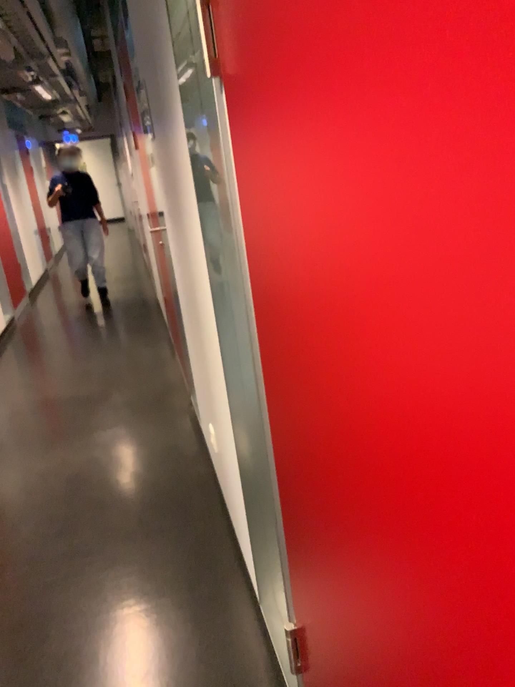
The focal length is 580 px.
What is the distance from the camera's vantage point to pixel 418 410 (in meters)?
0.42

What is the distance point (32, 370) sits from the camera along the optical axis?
14.6 feet

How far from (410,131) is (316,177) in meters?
0.18

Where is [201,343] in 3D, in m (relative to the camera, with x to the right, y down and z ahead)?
(-0.20, 0.03, 2.13)

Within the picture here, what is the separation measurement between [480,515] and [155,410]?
3228 millimetres

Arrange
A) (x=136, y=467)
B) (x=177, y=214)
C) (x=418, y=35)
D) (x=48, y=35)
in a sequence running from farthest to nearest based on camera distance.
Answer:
(x=48, y=35), (x=136, y=467), (x=177, y=214), (x=418, y=35)

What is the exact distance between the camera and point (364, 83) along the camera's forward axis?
0.40 meters

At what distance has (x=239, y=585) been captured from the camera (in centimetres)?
197

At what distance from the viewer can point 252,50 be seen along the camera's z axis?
0.67 meters

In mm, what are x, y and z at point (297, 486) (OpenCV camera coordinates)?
(64, 231, 890)

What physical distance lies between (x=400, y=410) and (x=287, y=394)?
1.28 ft

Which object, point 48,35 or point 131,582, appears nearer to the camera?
point 131,582

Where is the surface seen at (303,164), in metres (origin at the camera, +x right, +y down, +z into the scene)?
(0.05, -0.17, 0.56)

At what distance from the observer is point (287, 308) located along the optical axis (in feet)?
2.40

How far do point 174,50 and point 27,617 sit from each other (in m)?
1.83

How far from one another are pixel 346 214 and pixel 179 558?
1934 mm

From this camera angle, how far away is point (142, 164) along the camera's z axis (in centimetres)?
393

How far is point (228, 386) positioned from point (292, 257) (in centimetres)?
98

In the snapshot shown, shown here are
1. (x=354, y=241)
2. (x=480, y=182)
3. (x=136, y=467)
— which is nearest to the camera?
(x=480, y=182)

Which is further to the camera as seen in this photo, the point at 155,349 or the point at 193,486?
the point at 155,349

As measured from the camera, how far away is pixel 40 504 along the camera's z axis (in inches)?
104

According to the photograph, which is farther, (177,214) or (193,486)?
(193,486)

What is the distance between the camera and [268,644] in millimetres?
1708
